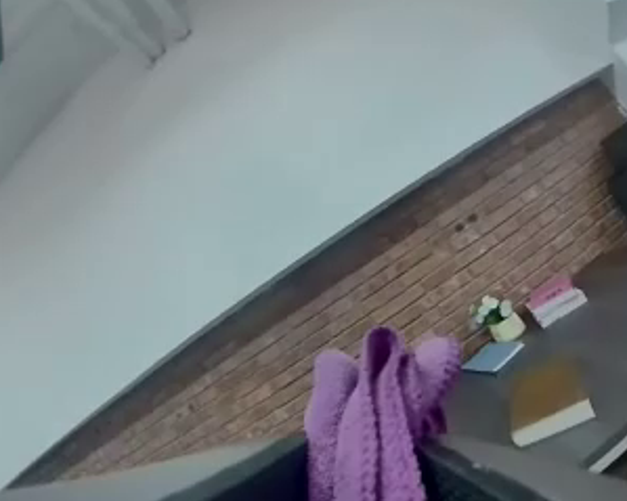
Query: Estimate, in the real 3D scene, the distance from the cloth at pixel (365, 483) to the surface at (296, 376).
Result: 1.23 meters.
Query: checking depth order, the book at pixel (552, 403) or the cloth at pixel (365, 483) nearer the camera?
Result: The cloth.
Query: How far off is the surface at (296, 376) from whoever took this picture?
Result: 1.23 meters.
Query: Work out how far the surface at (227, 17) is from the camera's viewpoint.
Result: 1.47 meters.
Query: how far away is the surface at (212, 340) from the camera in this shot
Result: 1.33 meters.
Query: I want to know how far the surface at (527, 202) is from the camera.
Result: 1.14 meters.
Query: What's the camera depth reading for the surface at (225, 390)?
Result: 1.28 meters.
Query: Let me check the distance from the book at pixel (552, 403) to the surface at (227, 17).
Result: 2.02 meters.
